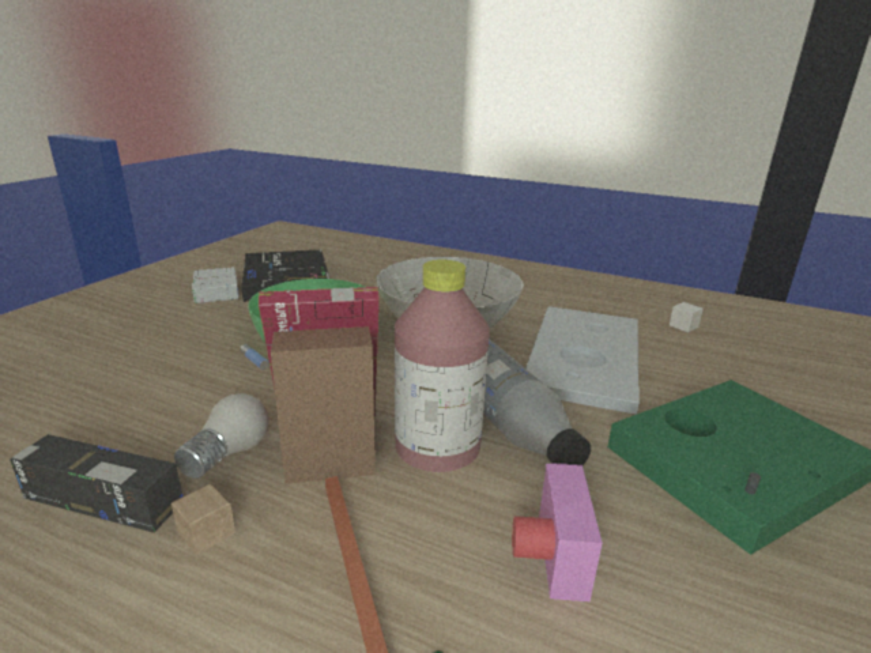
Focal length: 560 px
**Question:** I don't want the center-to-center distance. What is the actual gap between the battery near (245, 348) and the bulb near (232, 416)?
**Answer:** 98 mm

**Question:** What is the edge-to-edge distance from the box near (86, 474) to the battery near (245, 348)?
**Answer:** 176 mm

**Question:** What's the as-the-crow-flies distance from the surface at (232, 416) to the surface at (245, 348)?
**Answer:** 168 mm

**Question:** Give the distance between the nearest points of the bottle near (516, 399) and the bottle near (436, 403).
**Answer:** 8 mm

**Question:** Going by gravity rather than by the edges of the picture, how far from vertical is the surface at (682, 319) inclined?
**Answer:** 1°

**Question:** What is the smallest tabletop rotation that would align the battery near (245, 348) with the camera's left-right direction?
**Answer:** 48°

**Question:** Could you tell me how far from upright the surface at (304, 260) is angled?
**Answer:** 90°

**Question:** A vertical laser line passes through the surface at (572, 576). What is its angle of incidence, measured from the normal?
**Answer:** 90°

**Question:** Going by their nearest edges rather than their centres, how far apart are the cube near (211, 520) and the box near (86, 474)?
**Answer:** 14 mm

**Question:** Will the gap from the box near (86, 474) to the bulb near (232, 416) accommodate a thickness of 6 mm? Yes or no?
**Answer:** yes

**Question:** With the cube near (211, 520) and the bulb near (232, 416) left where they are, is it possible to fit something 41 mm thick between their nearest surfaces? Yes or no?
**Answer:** no

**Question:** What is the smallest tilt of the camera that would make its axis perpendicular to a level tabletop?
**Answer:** 65°

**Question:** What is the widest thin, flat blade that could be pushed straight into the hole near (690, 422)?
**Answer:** 39 mm

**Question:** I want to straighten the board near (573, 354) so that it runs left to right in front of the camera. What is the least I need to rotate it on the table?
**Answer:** 72°

